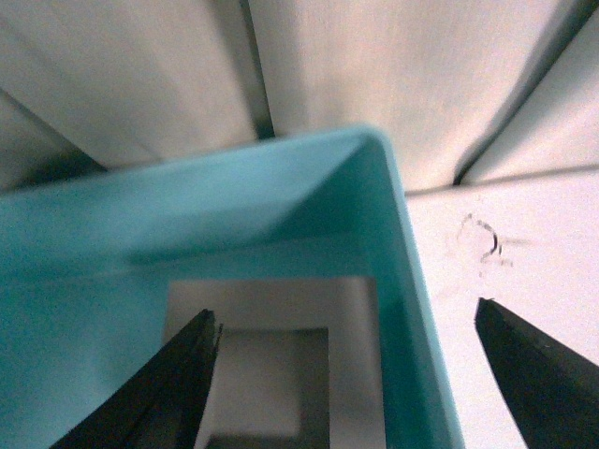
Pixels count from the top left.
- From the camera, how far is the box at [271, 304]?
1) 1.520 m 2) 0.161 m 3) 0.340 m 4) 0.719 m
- 2)
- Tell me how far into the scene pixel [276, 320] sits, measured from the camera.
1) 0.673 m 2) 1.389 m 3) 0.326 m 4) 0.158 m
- 4)
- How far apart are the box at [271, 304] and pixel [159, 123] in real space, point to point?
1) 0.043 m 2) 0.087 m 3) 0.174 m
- 2)
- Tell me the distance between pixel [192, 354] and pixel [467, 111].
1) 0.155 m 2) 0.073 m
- 1)
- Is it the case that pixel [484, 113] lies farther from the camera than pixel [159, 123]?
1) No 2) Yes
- 2)
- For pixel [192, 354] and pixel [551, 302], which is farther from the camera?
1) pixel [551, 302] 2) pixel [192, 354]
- 1)
